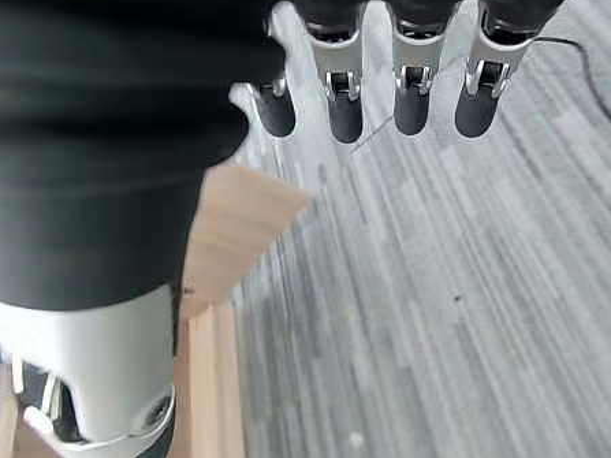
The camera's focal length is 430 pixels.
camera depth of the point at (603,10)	67.4 centimetres.
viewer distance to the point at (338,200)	101.4 centimetres.
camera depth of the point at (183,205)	6.9 centimetres.
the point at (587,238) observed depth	60.1 centimetres.
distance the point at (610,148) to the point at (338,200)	54.9 centimetres.
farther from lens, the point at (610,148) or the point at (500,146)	The point at (500,146).
